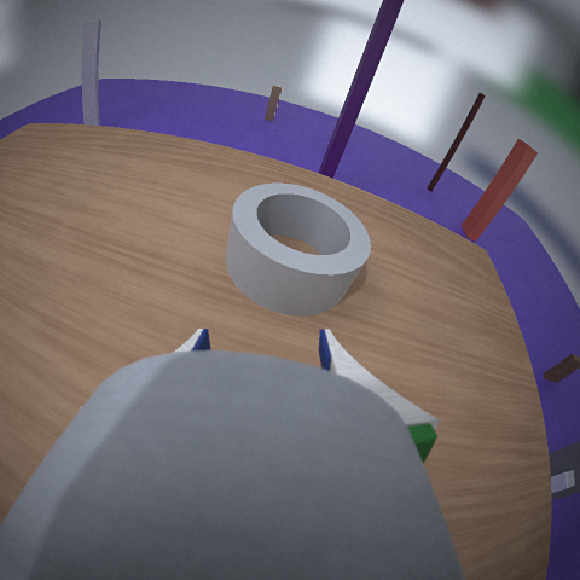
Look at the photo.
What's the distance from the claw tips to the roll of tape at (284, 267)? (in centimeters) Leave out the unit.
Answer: 6
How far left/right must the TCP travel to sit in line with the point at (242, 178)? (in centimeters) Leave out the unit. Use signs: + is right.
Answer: -4
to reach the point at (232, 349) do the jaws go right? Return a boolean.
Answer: False
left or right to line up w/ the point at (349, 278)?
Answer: right
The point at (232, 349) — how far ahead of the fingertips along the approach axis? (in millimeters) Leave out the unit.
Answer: 49
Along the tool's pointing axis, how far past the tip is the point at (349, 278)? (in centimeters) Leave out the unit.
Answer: 8
